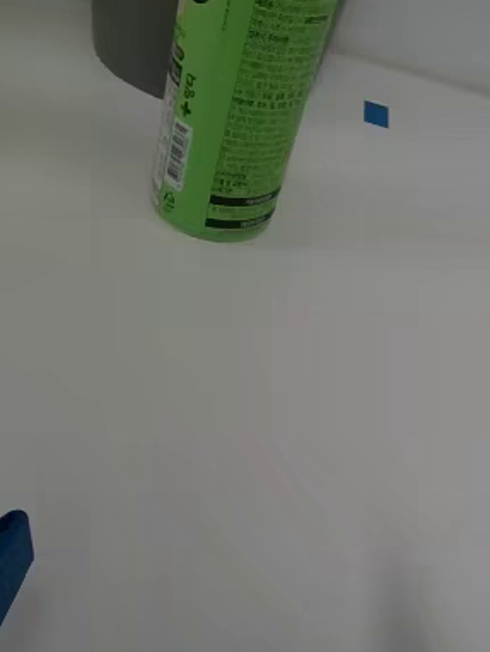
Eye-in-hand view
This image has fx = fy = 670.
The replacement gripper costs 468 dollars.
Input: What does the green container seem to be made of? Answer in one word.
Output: Plastic
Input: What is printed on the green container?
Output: Small text and a barcode
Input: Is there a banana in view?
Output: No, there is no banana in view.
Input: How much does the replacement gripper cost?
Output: 468 dollars
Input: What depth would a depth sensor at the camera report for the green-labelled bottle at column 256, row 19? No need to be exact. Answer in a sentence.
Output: The distance from the camera to the green-labelled bottle at column 256, row 19 comes out to 0.25 meters.
